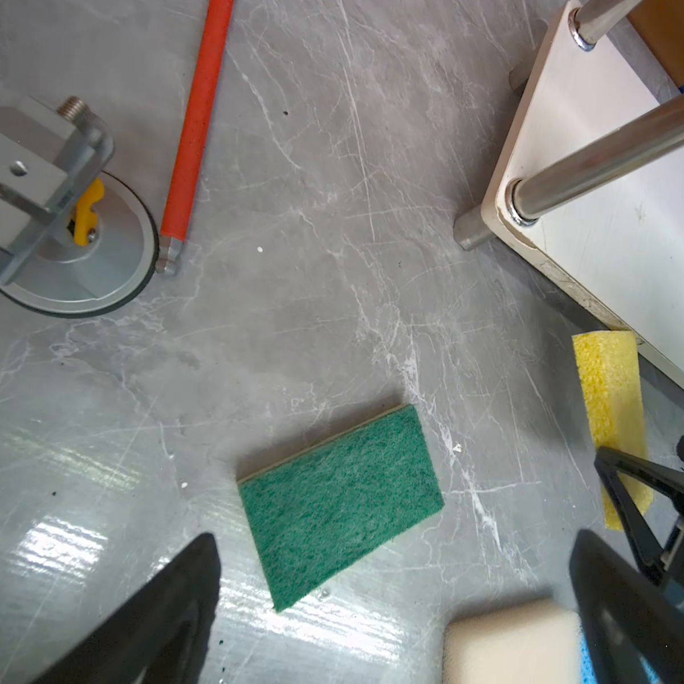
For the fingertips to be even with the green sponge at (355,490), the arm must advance four inches.
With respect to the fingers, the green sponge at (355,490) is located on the left.
